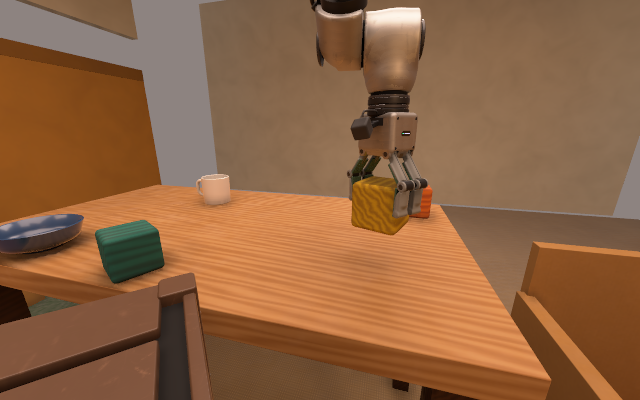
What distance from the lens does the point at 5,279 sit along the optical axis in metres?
0.49

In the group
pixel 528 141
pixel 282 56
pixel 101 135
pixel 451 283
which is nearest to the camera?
pixel 451 283

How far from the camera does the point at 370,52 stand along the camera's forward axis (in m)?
0.35

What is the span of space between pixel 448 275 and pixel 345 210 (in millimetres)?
396

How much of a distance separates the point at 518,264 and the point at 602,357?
4.401 feet

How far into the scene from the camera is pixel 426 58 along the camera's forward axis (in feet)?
10.07

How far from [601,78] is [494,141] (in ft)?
3.67

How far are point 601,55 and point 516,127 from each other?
0.97m

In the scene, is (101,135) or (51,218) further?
(101,135)

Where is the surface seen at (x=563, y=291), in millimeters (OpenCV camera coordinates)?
(701, 264, 728)

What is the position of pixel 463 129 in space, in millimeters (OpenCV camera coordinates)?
(1800, -884, 3168)

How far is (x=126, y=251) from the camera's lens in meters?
0.42

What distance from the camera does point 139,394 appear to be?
134 mm

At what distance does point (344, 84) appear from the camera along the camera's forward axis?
133.36 inches

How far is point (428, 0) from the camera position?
2.92 metres

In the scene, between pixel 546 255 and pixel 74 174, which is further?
pixel 74 174

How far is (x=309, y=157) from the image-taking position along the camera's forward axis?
3.78 m

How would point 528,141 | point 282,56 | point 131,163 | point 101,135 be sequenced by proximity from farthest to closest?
point 282,56
point 528,141
point 131,163
point 101,135

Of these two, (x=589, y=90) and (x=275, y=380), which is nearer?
(x=275, y=380)

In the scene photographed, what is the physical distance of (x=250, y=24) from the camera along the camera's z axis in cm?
349.5

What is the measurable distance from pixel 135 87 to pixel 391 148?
3.25 meters

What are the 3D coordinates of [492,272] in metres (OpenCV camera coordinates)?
(1.233, 0.518, 1.805)

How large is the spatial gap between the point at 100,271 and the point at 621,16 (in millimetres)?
4485
